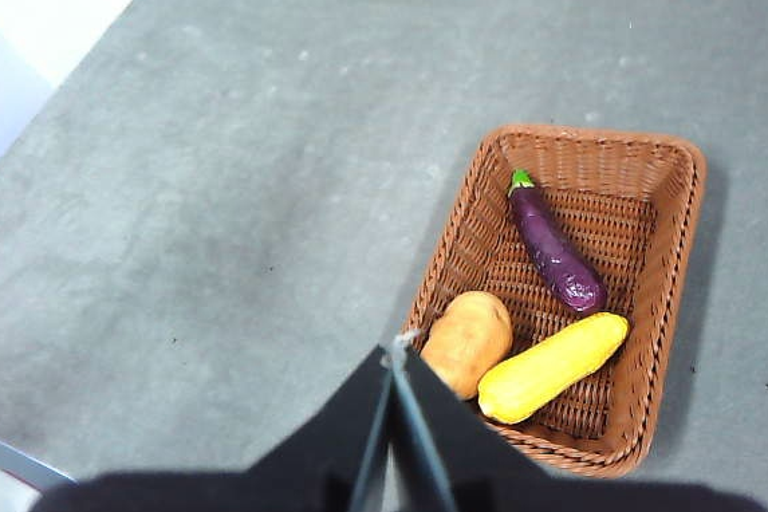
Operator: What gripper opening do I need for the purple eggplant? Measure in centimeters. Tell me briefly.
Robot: About 3.2 cm.
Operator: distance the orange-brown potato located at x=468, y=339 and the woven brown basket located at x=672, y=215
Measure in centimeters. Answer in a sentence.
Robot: They're about 19.8 cm apart.
